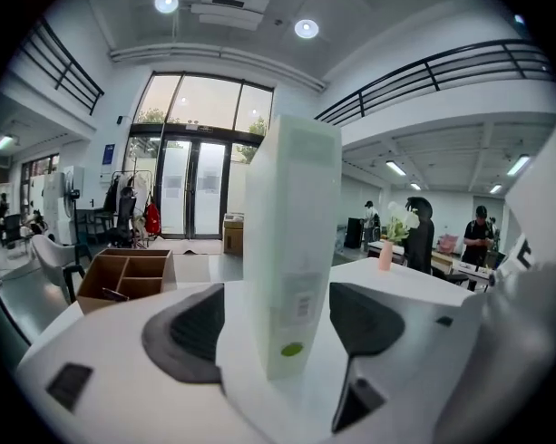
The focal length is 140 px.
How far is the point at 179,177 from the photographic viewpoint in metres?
2.61

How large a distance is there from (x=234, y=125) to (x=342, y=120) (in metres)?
2.62

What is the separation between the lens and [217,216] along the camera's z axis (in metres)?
3.09

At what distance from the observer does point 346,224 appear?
14.526 feet

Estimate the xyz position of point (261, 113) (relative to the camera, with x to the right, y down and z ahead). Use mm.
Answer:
(-451, -2958, 3110)

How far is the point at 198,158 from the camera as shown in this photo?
270.7cm

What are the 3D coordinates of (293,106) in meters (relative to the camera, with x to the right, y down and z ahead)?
(0.431, -3.256, 3.120)

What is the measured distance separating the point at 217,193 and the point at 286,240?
3317 mm

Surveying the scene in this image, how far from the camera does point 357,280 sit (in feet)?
1.42

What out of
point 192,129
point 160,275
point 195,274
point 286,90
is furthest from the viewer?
point 286,90

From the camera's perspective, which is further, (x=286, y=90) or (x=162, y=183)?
(x=286, y=90)

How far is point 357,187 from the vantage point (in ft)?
14.61

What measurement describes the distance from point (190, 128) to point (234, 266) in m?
3.17

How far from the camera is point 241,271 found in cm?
193.0

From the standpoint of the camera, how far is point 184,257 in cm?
200.2

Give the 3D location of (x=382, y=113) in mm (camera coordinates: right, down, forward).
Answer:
(1750, -1804, 1560)

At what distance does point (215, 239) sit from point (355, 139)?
3.73m

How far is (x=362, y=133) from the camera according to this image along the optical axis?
2.00 metres

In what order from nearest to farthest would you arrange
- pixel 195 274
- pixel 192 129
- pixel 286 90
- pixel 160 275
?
pixel 160 275 < pixel 195 274 < pixel 192 129 < pixel 286 90

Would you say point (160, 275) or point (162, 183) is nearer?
point (160, 275)

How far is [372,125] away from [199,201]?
12.580 feet

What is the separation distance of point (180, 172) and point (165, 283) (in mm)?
3339

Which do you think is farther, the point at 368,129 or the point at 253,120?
the point at 253,120
